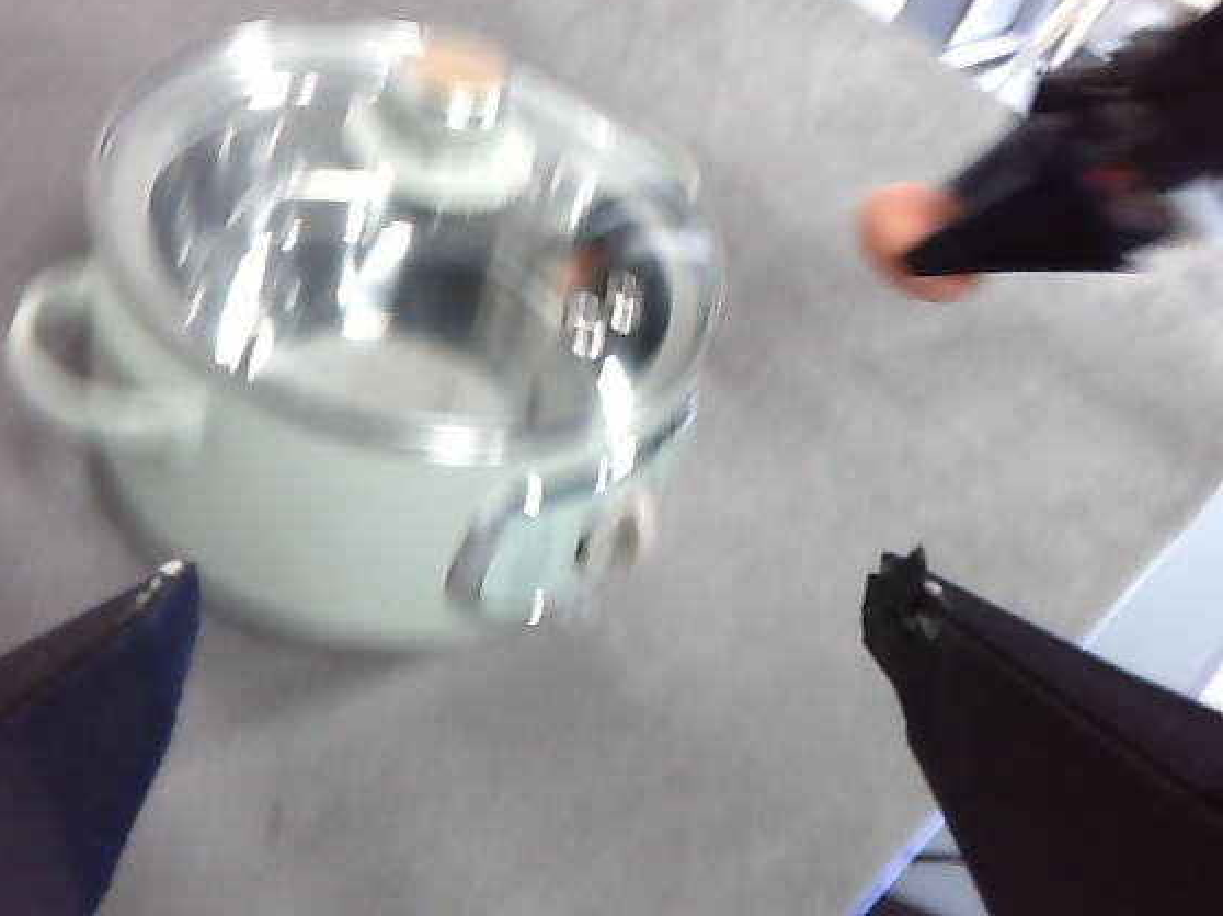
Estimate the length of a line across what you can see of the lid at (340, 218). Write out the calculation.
True size: about 23.6 cm
Edge pixels: (94, 157), (711, 311)
Apparent size = sqrt((711 - 94)^2 + (311 - 157)^2) = 636 px
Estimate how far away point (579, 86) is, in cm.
77.4
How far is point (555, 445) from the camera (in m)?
0.326
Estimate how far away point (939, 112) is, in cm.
90.2
